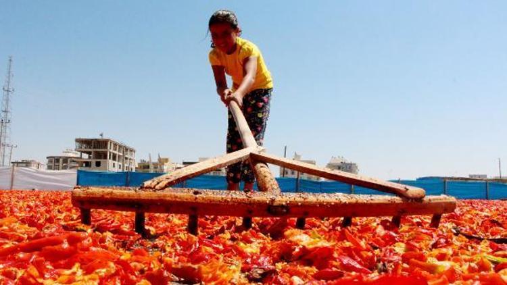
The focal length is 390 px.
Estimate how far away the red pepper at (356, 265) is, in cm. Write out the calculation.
Edges: (339, 256), (367, 273)
Physical size ≈ 15.0 cm
Apparent size = √((367 − 339)² + (273 − 256)²) = 33 px
Depth = focal length × physical size / apparent size = 390 × 15.0 / 33 = 177.3 cm
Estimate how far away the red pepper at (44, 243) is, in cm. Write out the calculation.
Edges: (19, 249), (65, 237)
Physical size ≈ 23.1 cm
Apparent size = √((65 − 19)² + (249 − 237)²) = 48 px
Depth = focal length × physical size / apparent size = 390 × 23.1 / 48 = 187.7 cm
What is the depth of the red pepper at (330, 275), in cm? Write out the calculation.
Edges: (313, 274), (343, 274)
Physical size ≈ 12.7 cm
Apparent size = 343 − 313 = 30 px
Depth = focal length × physical size / apparent size = 390 × 12.7 / 30 = 165.1 cm
